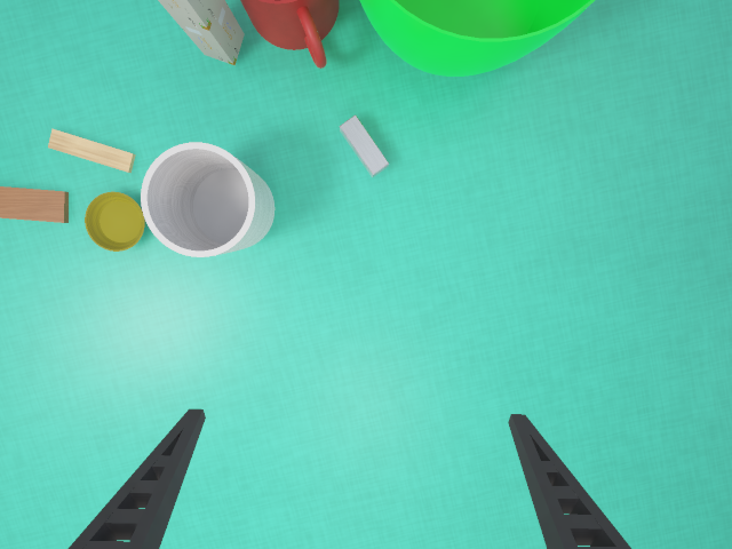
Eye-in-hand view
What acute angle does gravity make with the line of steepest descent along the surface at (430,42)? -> approximately 3°
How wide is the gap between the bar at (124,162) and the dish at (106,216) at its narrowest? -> approximately 2.2 centimetres
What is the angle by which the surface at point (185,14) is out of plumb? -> approximately 0°
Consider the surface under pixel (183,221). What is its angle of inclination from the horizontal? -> approximately 88°
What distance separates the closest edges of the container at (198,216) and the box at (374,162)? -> approximately 8.8 centimetres
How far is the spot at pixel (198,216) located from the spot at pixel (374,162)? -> approximately 17.9 centimetres
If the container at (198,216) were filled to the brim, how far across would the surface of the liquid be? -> approximately 7.8 centimetres
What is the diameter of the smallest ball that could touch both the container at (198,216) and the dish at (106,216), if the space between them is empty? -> approximately 4.1 centimetres
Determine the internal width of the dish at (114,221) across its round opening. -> approximately 5.4 centimetres
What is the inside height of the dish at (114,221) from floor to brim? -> approximately 0.9 centimetres
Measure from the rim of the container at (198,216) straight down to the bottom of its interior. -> approximately 8.1 centimetres
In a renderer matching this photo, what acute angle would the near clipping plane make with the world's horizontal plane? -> approximately 6°
